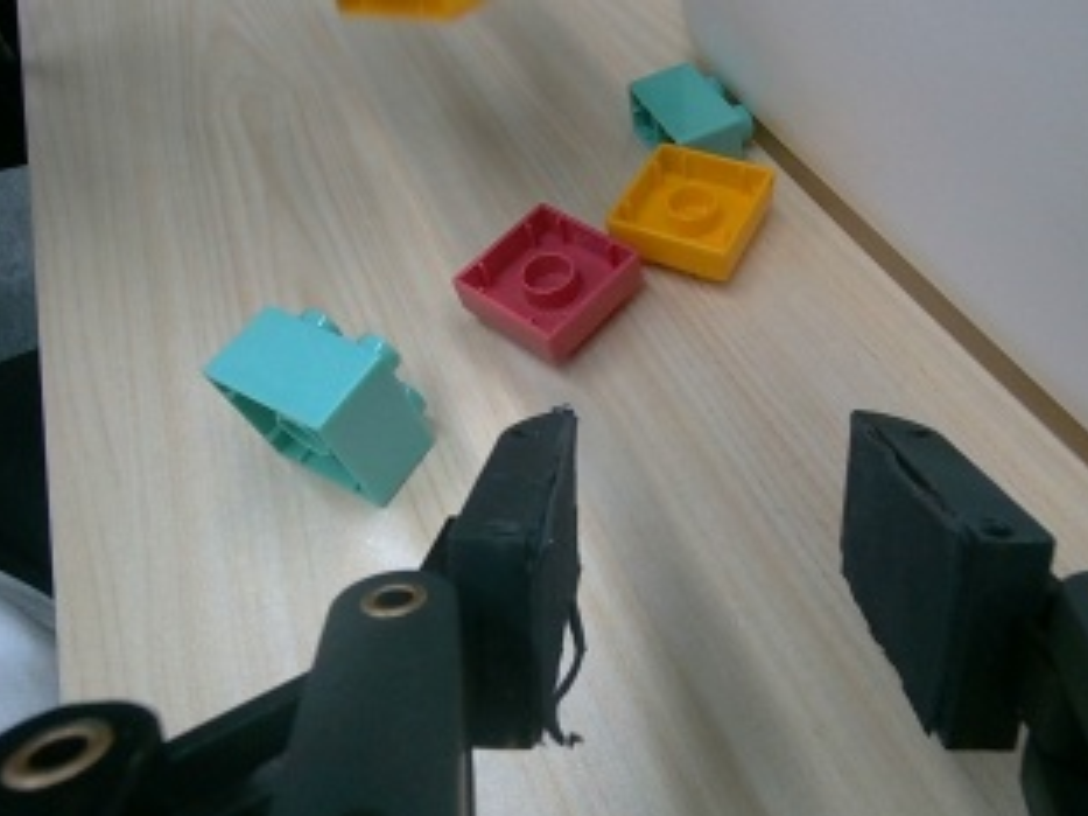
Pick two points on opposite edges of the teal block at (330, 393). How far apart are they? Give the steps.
Physical span ≈ 4.3 cm
Edges: (255, 318), (408, 472)
Span in pixels = √((408 − 255)² + (472 − 318)²) = 217 px
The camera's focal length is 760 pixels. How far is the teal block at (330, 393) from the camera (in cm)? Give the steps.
Distance from the camera = focal length × physical span ÷ span in pixels = 760 × 4.3 ÷ 217 = 15.1 cm
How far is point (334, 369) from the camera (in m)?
0.142
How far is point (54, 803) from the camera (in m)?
0.052
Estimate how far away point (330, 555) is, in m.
0.156
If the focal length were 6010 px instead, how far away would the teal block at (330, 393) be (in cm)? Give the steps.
Distance from the camera = focal length × physical span ÷ span in pixels = 6010 × 4.3 ÷ 217 = 119.1 cm
